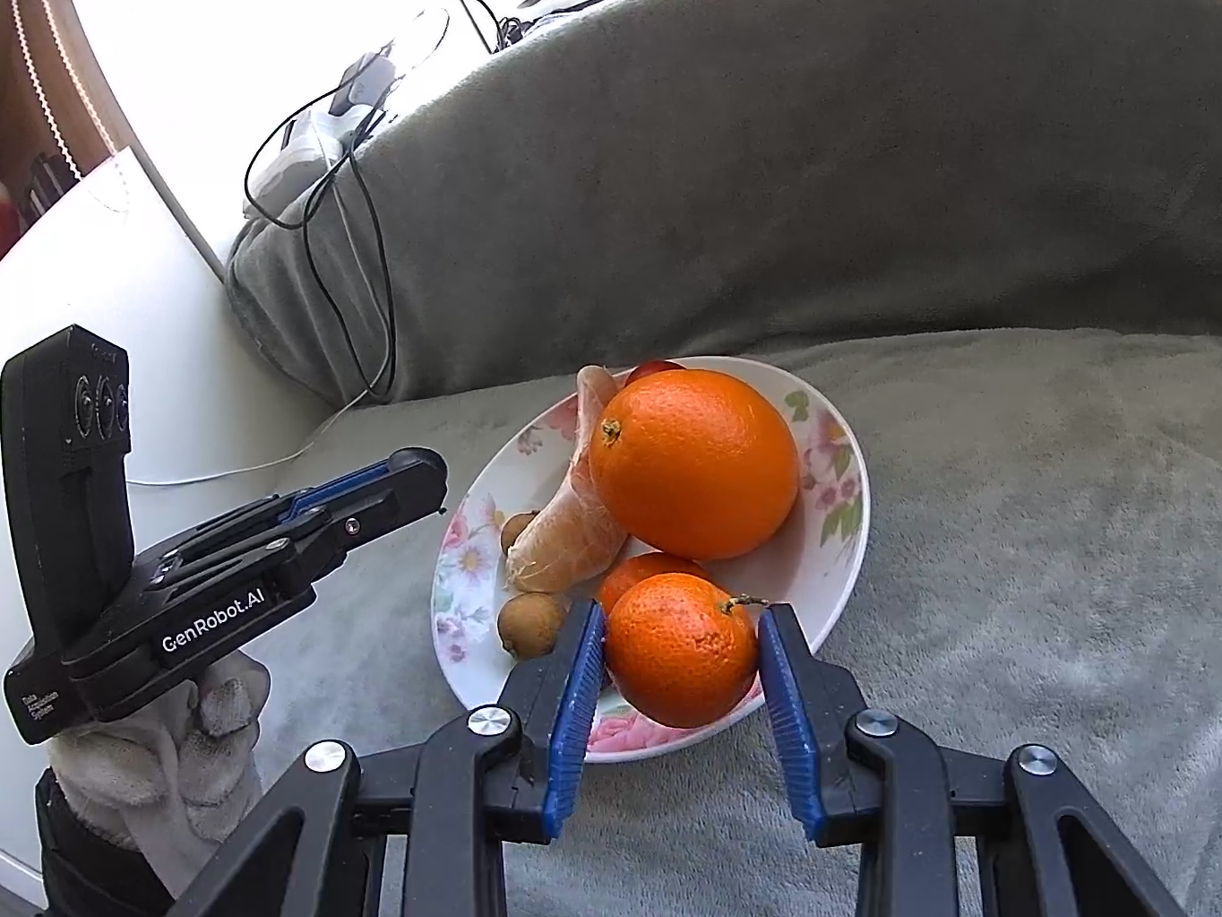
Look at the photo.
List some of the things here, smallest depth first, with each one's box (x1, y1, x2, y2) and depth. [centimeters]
- large orange fruit: [605, 573, 757, 728]; 11.3 cm
- large orange fruit: [589, 369, 799, 560]; 15.9 cm
- white floral plate: [432, 356, 871, 762]; 17.3 cm
- large orange fruit: [597, 551, 711, 616]; 18.1 cm
- brown longan fruit: [497, 593, 567, 660]; 18.2 cm
- peeled citrus segment: [506, 366, 628, 593]; 20.6 cm

